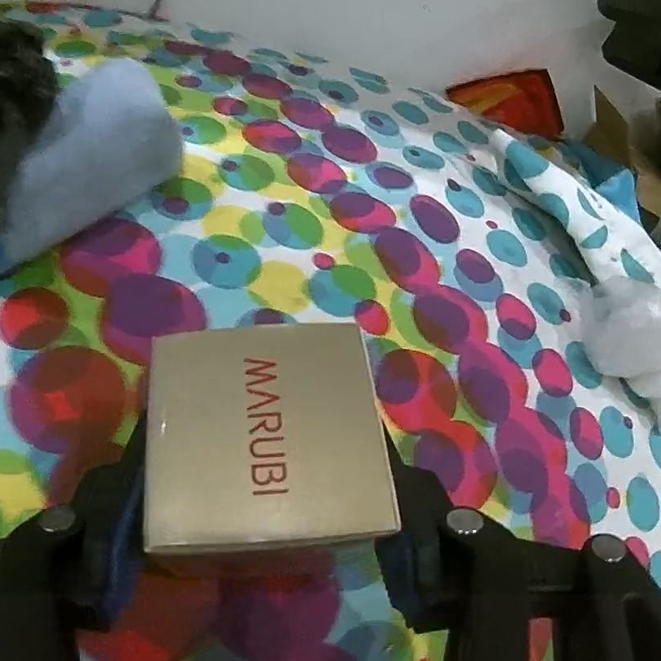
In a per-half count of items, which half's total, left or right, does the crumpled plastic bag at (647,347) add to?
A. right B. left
A
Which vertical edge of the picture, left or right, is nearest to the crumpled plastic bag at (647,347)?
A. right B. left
A
